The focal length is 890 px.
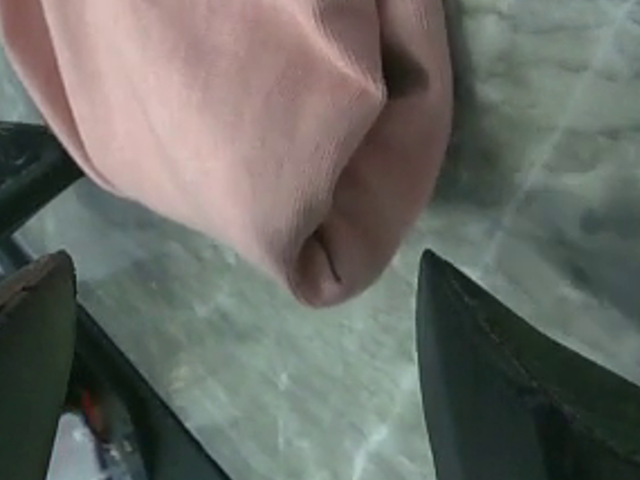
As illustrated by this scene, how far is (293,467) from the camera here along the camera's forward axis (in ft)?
0.996

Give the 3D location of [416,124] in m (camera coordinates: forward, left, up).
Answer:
(0.151, -0.016, 0.020)

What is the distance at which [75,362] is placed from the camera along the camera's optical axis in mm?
486

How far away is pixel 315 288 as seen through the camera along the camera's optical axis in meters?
0.158

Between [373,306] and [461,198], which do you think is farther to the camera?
[373,306]

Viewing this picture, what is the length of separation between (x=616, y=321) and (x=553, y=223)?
0.74 inches

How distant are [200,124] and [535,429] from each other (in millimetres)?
103

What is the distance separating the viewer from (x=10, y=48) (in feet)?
0.894

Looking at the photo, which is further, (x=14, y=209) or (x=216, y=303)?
(x=14, y=209)

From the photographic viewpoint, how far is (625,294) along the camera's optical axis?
14.3cm

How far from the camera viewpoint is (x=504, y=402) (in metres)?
0.094

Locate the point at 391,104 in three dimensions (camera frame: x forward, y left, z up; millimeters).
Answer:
(152, -12, 24)

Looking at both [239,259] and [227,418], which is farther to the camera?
[227,418]

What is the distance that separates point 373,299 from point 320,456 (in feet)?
0.290

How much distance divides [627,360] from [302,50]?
75 mm

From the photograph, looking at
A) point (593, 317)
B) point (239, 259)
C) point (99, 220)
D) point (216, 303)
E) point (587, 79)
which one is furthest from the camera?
point (99, 220)

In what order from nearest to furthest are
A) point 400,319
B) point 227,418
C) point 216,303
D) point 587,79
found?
point 587,79
point 400,319
point 216,303
point 227,418

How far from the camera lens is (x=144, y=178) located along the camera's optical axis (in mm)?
206

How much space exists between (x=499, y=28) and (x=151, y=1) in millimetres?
74

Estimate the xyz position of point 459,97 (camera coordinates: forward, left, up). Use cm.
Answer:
(15.5, -2.4, 2.5)

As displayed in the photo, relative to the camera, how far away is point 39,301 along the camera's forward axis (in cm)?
12.6

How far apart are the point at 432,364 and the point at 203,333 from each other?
0.650ft

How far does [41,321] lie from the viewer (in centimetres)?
12.8
